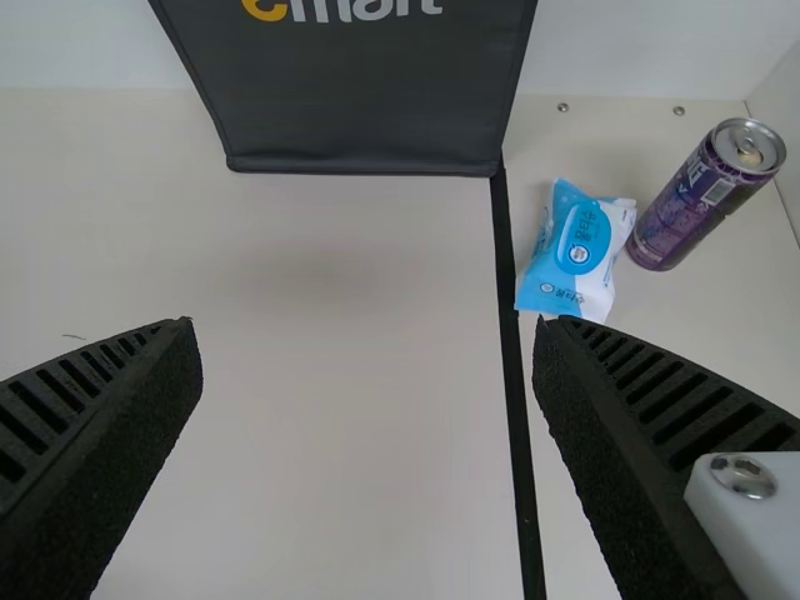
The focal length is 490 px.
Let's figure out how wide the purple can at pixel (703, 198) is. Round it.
0.05 meters
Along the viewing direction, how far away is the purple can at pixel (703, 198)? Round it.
0.39 meters
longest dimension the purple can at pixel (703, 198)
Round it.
0.16 meters
